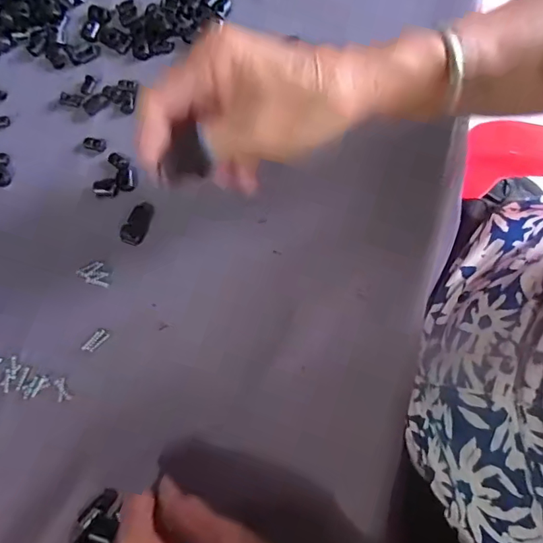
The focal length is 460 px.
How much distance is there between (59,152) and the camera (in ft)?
1.131

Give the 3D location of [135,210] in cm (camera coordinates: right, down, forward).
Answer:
(-9.4, -4.2, 32.9)

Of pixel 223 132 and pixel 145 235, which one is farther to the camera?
pixel 145 235

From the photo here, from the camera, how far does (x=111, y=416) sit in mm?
304

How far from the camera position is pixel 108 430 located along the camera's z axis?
302 mm

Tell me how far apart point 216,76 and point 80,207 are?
0.156m

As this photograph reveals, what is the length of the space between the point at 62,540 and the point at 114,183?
0.235 meters

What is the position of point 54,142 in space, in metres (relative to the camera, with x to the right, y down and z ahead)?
(-0.157, -0.093, 0.348)

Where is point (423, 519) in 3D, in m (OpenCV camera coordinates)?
(0.129, 0.211, 0.378)

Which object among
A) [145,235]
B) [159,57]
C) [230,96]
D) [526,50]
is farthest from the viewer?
[159,57]

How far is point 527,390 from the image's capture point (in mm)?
260

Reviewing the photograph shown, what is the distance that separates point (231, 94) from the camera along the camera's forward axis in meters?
0.235

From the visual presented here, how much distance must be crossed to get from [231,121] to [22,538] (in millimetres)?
278

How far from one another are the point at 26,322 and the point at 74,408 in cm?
6.8

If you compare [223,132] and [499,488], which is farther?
[499,488]

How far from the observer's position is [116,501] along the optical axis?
11.46 inches

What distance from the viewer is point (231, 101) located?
236 millimetres

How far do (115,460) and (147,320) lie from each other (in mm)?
92

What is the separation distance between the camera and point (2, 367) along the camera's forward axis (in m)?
0.312

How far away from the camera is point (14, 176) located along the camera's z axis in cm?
34.0

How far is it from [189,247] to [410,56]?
179 millimetres

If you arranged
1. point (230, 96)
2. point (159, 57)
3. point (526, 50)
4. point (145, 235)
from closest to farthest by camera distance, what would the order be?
point (230, 96)
point (526, 50)
point (145, 235)
point (159, 57)

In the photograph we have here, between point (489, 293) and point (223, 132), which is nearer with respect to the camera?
point (223, 132)
